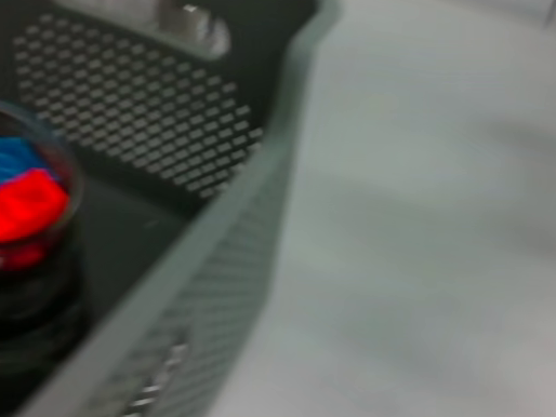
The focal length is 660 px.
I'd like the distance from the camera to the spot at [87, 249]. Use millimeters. 421
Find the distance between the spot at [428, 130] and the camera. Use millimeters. 575
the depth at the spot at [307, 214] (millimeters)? 474
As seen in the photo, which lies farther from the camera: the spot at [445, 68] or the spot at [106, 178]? spot at [445, 68]
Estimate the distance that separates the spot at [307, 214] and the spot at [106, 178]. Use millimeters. 143
